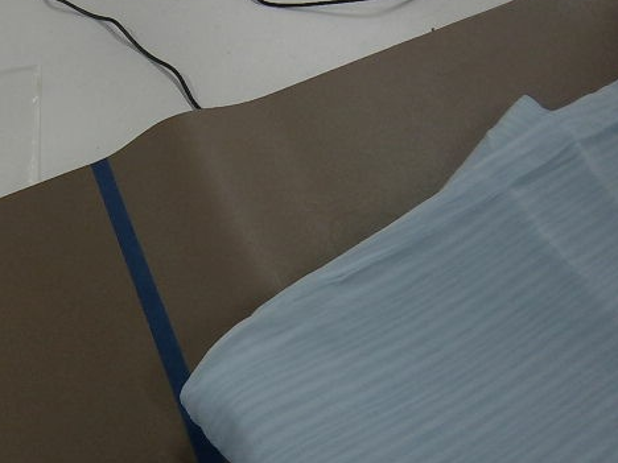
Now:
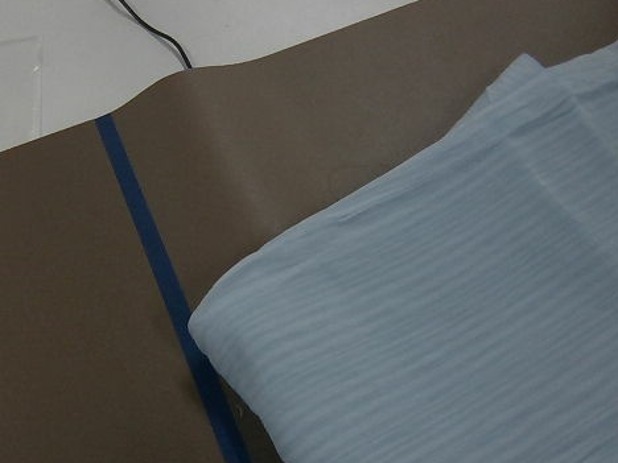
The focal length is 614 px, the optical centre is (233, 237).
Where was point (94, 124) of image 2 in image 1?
[91, 169]
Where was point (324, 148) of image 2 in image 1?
[322, 196]
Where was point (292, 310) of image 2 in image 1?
[288, 377]
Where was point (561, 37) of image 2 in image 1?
[566, 76]
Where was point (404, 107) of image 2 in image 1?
[404, 152]
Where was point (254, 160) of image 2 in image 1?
[250, 209]
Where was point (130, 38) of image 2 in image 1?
[129, 67]
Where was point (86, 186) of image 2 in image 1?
[81, 238]
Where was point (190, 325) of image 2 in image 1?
[182, 396]
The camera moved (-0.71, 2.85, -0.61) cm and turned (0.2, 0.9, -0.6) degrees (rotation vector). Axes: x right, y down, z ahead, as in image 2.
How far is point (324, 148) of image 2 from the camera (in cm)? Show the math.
Same point in image 1: (322, 196)
Lens distortion: small
With the camera's turn undone = (322, 196) rotated by (-0.2, -0.9, 0.6) degrees = (313, 199)
Parallax in y = 199 − 148 = 51 px
Pixels from centre = 199 − 237 = -38 px
Depth = (focal length × move down − pixels from centre × move ahead) ÷ parallax = (614 × 2.85 − (-38) × (-0.61)) ÷ 51 = (1749.9 − 23.18) ÷ 51 = 1726.72 ÷ 51 = 33.9 cm
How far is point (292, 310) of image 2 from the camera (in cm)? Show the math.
Same point in image 1: (288, 377)
Lens distortion: small
With the camera's turn undone = (288, 377) rotated by (-0.2, -0.9, 0.6) degrees = (277, 380)
Parallax in y = 380 − 310 = 70 px
Pixels from centre = 380 − 237 = 143 px
Depth = (focal length × move down − pixels from centre × move ahead) ÷ parallax = (614 × 2.85 − 143 × (-0.61)) ÷ 70 = (1749.9 − (-87.23)) ÷ 70 = 1837.13 ÷ 70 = 26.2 cm
